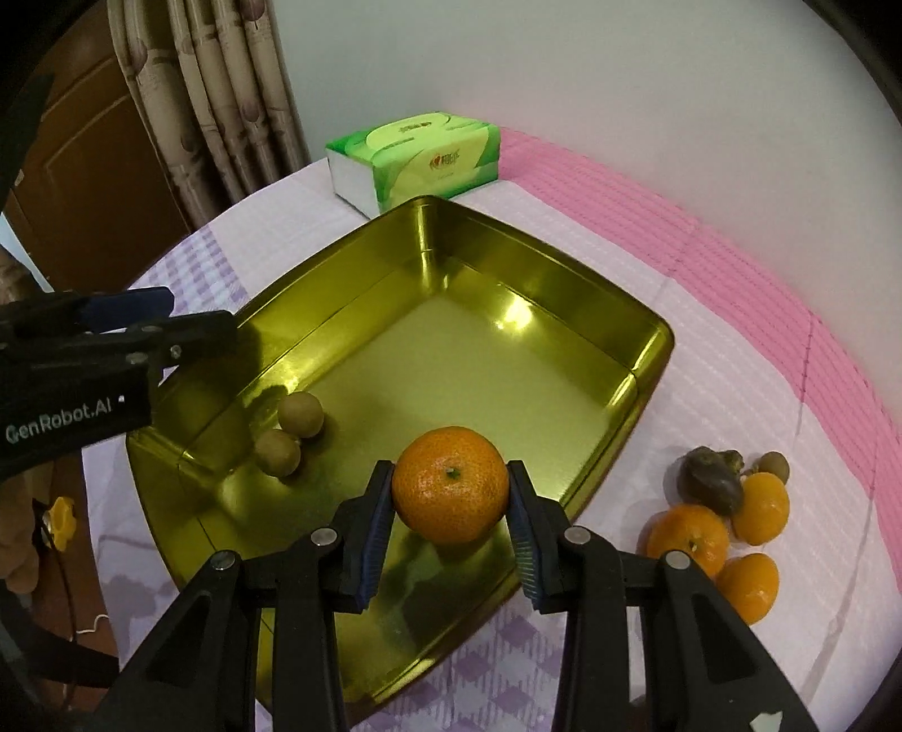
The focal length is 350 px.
(1) Give the pixel coordinates of a mandarin. Answer in JSON.
Solution: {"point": [450, 483]}
(2) Find a tin and give the pixel. Answer in JSON.
Solution: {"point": [654, 338]}
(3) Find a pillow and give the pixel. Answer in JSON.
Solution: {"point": null}
(4) Where in the image do you see the dark lumpy fruit, and how far from the camera (in centimetres)? Answer in JSON.
Solution: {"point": [709, 479], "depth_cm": 12}
